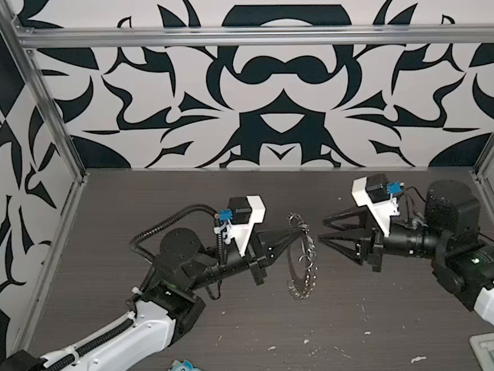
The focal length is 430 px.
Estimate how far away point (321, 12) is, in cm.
93.0
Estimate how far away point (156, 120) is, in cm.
113.4
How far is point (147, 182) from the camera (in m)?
1.248
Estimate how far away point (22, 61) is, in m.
0.974
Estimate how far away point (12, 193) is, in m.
0.959
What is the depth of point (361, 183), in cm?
60.9
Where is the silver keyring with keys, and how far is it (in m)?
(324, 298), 0.973 m
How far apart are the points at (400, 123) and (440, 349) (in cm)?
59.9
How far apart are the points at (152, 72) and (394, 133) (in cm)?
66.3
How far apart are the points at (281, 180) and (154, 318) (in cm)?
73.5
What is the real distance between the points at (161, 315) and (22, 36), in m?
0.740
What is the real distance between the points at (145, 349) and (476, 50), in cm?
96.7
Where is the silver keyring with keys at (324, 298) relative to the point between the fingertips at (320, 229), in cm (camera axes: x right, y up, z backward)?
4.6, -16.9, -28.4
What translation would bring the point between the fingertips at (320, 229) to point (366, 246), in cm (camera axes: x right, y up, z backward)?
6.0, -2.3, 5.9
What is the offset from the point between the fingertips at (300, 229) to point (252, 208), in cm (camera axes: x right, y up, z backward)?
-7.5, 3.2, 8.9
